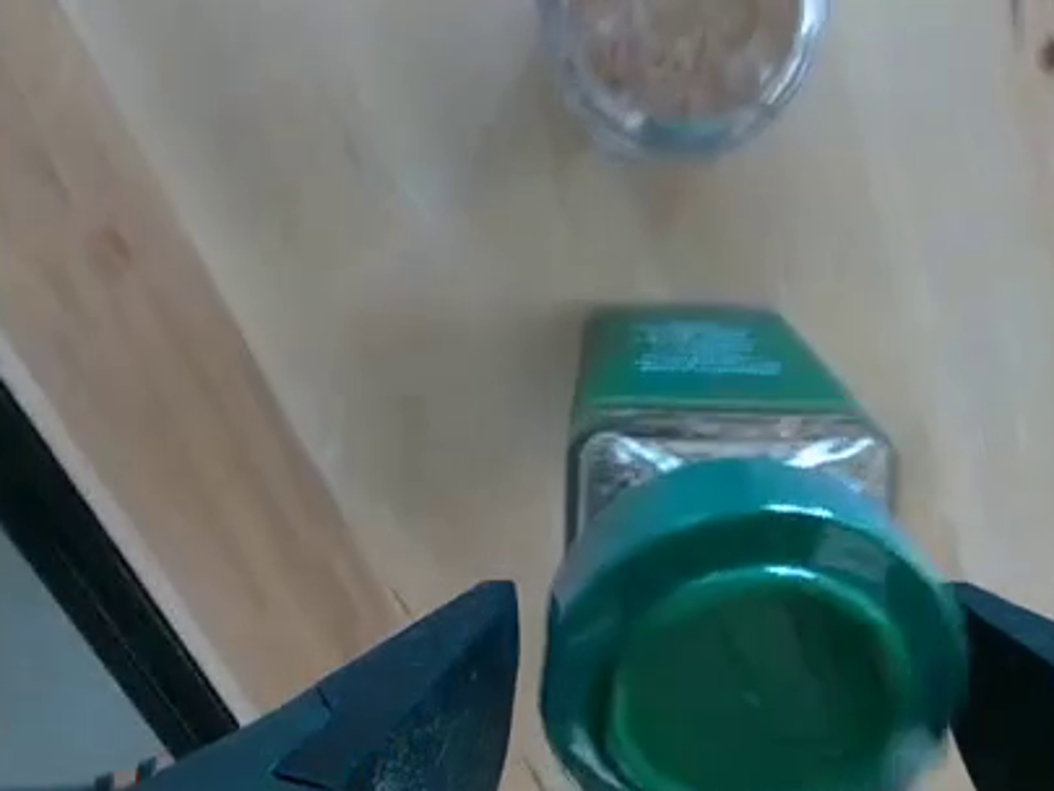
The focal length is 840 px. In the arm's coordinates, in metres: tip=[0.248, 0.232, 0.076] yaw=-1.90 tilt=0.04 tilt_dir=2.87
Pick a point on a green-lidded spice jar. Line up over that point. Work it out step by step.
Green-lidded spice jar: pixel (753, 677)
Where the gripper would land: (732, 614)
Error right in the picture ≈ 0.000 m
Error up in the picture ≈ 0.007 m, ignoring height (the point only appears below the landing spot because of the viewpoint)
Picture right, in the arm's axes = (cos(yaw), sin(yaw)) = (cos(-1.90), sin(-1.90)) = (-0.323, -0.946)
Picture up, in the arm's axes = (-sin(yaw), cos(yaw)) = (0.946, -0.323)
Move = error right × picture right + error up × picture up = 0.000 × (-0.323, -0.946) + 0.007 × (0.946, -0.323) = (0.007, -0.002) m
Target = tip + move = (0.248, 0.232) + (0.007, -0.002) = (0.255, 0.230) m
Distance to move = √(0.007² + (-0.002)²) = 0.007 m
Lined up before the move (within 0.02 m)? 0.007 < 0.02, so yes
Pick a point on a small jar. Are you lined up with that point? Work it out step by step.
Small jar: pixel (683, 68)
Where the gripper would land: (732, 614)
Error right in the picture ≈ -0.006 m
Error up in the picture ≈ 0.065 m
Picture right, in the arm's axes = (cos(yaw), sin(yaw)) = (cos(-1.90), sin(-1.90)) = (-0.323, -0.946)
Picture up, in the arm's axes = (-sin(yaw), cos(yaw)) = (0.946, -0.323)
Move = error right × picture right + error up × picture up = -0.006 × (-0.323, -0.946) + 0.065 × (0.946, -0.323) = (0.063, -0.015) m
Target = tip + move = (0.248, 0.232) + (0.063, -0.015) = (0.311, 0.217) m
Distance to move = √(0.063² + (-0.015)²) = 0.065 m
Lined up (within 0.02 m)? 0.065 ≥ 0.02, so no
